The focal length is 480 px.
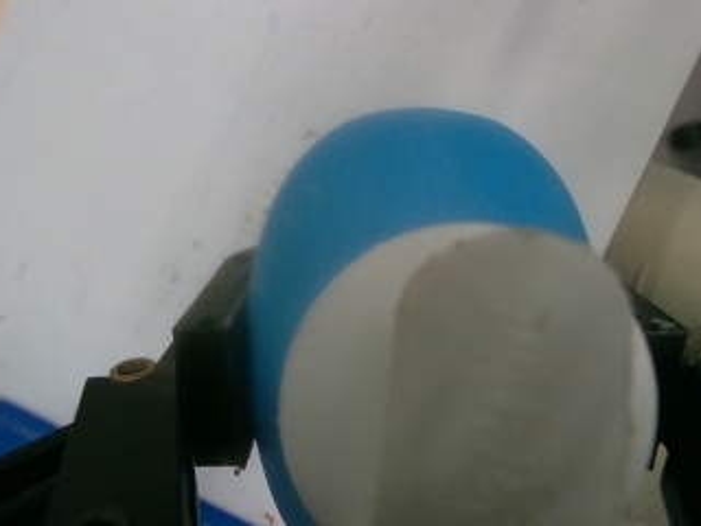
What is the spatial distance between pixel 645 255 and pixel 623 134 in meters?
0.19

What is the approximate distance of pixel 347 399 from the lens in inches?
2.40

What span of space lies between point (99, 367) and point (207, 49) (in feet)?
0.87

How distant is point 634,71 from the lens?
35.0cm

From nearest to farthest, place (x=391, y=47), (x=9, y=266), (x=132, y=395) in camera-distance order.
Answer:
(x=132, y=395), (x=391, y=47), (x=9, y=266)

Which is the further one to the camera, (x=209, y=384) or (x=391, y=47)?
(x=391, y=47)

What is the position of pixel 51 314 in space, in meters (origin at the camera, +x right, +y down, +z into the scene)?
(-0.239, 0.041, 0.383)

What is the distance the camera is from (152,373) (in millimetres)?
72

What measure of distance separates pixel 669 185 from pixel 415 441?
1.772ft

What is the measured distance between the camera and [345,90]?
36.2 cm

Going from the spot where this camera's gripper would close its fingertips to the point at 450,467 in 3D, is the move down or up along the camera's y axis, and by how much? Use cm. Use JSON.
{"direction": "down", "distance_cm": 1.8}

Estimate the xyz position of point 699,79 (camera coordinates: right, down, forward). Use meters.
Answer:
(0.638, -0.334, 0.848)

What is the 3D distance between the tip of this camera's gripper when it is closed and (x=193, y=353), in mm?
53

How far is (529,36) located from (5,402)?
502 mm

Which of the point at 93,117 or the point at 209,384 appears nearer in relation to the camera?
the point at 209,384

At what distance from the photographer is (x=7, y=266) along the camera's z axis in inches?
15.08

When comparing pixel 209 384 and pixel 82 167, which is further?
pixel 82 167

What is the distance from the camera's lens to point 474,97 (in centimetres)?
35.7

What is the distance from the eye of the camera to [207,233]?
1.223ft

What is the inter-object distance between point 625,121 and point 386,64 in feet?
0.61

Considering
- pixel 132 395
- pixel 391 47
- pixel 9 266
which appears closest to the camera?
pixel 132 395

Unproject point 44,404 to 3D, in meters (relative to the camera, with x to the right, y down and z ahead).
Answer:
(-0.247, 0.114, 0.386)

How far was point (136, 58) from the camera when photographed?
0.37 meters

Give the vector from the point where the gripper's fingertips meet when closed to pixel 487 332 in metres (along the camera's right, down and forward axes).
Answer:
(0.005, 0.001, -0.056)

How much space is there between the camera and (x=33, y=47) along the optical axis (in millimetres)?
374

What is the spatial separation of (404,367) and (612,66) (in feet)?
1.26

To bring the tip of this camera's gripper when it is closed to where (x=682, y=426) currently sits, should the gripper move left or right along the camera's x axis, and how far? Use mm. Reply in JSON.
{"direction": "right", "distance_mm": 40}
